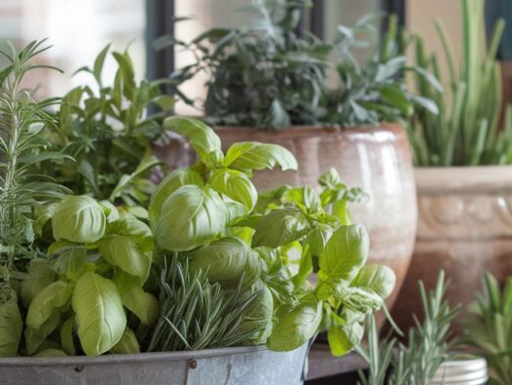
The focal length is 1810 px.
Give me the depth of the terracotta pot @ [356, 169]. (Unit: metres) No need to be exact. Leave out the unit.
1.39
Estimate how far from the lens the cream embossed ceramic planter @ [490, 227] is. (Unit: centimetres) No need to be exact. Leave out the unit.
158
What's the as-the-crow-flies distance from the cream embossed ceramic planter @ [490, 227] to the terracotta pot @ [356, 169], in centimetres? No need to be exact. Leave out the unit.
23
